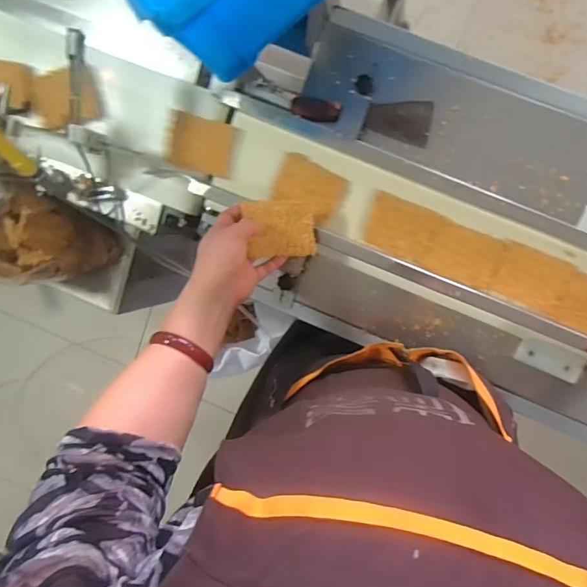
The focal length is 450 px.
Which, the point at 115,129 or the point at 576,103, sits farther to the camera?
the point at 115,129

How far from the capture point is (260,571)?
0.607 ft

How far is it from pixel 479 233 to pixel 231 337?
34.29 inches

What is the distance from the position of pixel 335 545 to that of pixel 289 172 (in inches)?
19.59

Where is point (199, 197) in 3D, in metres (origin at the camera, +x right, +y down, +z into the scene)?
(-0.128, -0.130, 0.660)

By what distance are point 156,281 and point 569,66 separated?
117.1 centimetres

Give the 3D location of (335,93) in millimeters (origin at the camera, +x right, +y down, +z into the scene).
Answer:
(59, -257, 604)

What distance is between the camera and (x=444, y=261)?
0.573m

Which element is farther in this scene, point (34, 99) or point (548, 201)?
point (34, 99)

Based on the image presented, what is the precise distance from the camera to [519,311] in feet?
1.818

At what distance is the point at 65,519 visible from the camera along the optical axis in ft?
0.949

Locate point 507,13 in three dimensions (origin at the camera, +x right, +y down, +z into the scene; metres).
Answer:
(0.566, -0.728, 1.183)

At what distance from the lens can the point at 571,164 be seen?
0.530m

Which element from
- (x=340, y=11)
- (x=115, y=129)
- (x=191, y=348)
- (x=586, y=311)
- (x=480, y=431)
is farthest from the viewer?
(x=115, y=129)

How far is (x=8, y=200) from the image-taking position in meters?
0.681

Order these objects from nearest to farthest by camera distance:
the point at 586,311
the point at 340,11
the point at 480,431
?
the point at 480,431
the point at 586,311
the point at 340,11

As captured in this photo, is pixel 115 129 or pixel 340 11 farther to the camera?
pixel 115 129

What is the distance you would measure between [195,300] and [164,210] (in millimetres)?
254

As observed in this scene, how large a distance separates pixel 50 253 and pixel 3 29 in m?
0.355

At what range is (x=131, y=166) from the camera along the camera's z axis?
66.5cm

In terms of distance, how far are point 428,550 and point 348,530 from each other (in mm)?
38

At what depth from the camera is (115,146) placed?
658 millimetres

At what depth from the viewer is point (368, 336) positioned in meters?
0.621
